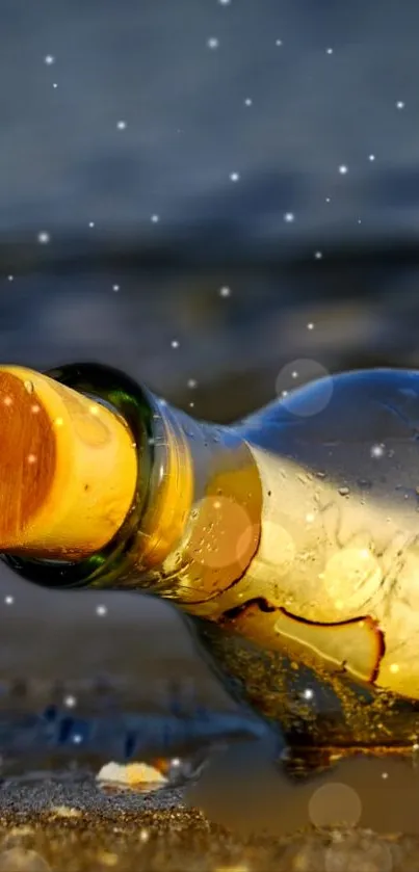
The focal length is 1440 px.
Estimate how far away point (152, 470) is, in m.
0.201
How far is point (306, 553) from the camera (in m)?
0.227
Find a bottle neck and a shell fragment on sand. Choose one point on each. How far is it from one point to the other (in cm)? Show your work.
Bottle neck: at (197, 508), depth ≈ 20.9 cm
Shell fragment on sand: at (131, 776), depth ≈ 28.6 cm
Difference in the image plane ≈ 5.9 cm
Depth difference = 28.6 - 20.9 = 7.7 cm
Total distance = √(difference in the image plane² + depth difference²) = √(5.9² + 7.7²) = 9.7 cm
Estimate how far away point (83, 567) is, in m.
0.205
